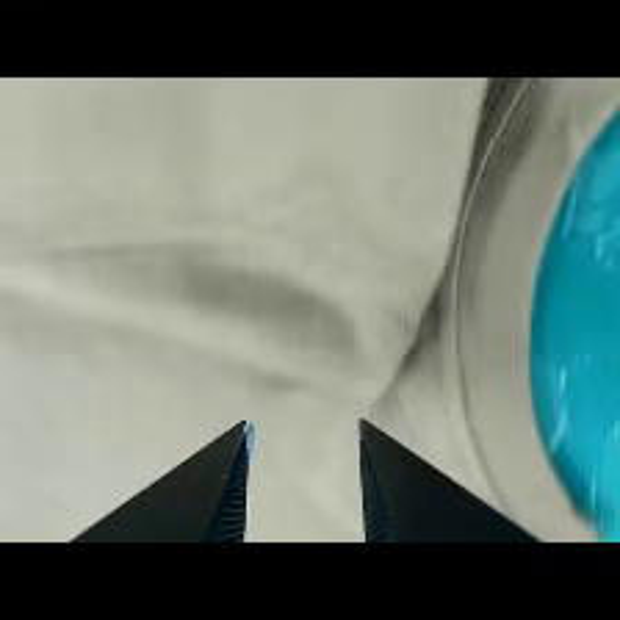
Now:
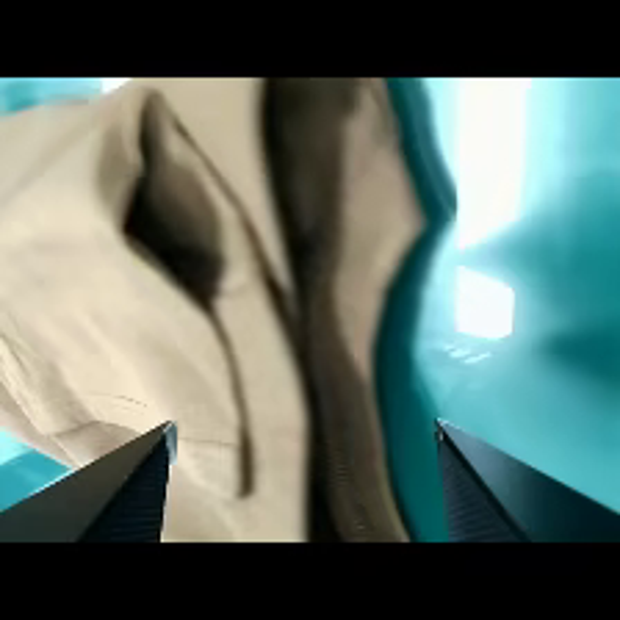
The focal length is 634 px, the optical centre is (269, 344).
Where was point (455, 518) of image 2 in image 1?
on the gripper
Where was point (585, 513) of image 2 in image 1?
on the gripper
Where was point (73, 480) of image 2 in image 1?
on the gripper
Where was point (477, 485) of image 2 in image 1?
on the gripper
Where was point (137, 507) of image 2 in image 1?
on the gripper
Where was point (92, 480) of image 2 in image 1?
on the gripper
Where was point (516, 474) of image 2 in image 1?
on the gripper
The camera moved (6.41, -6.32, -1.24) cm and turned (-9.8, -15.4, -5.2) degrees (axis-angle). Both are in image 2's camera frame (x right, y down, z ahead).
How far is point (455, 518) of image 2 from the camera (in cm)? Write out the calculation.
Match in image 1: it moves with the camera, so can't triangulate
Depth by eye: about 15.8 cm
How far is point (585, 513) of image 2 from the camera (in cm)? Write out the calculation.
Match in image 1: it moves with the camera, so can't triangulate
Depth by eye: about 11.3 cm
